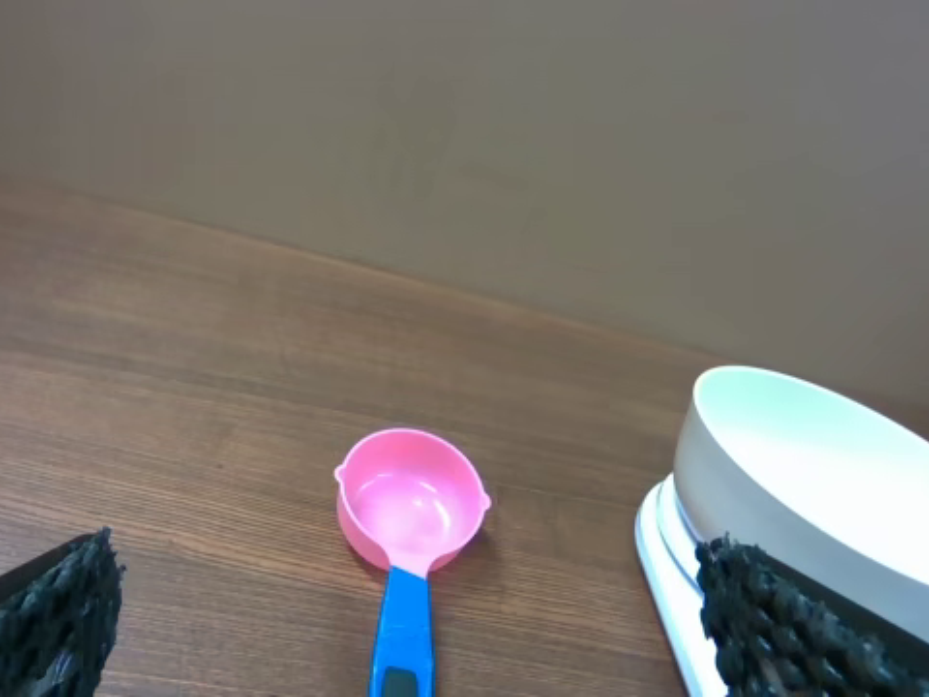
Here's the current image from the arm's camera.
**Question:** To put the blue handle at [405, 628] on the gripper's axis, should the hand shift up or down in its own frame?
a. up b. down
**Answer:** b

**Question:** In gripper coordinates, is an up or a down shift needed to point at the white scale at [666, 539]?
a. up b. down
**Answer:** b

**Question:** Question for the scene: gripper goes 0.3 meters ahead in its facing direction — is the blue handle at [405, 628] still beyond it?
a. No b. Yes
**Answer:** a

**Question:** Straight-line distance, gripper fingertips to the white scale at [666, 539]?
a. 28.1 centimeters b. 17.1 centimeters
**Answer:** a

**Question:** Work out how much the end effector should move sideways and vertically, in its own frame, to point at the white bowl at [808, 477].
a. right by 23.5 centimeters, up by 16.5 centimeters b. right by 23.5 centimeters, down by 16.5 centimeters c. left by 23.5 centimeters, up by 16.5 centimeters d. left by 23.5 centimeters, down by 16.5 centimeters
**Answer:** b

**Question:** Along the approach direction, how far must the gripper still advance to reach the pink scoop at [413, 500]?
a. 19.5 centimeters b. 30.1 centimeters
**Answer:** a

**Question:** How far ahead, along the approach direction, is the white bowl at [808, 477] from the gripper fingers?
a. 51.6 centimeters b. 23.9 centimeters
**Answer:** b

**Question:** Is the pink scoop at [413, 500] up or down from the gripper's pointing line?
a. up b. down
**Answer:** b

